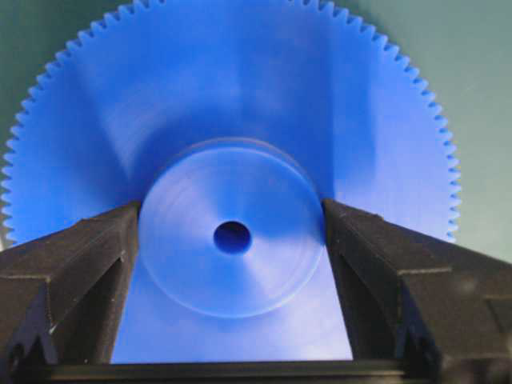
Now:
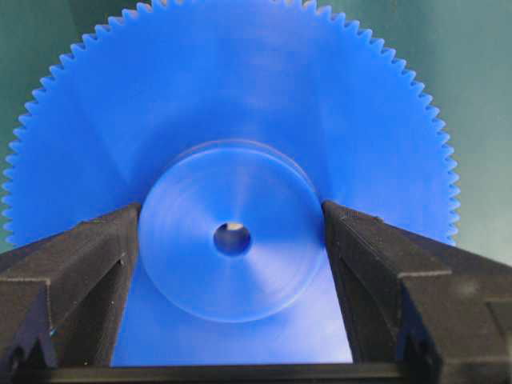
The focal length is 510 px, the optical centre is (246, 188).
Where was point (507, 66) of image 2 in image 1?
out of view
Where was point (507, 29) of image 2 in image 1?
out of view
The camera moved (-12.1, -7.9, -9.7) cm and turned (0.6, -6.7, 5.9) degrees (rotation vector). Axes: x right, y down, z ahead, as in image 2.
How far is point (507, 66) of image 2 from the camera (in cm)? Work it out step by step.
Match in image 1: out of view, so can't triangulate
Estimated depth: about 22.7 cm
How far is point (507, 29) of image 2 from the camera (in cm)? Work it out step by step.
Match in image 1: out of view, so can't triangulate
Estimated depth: about 22.2 cm
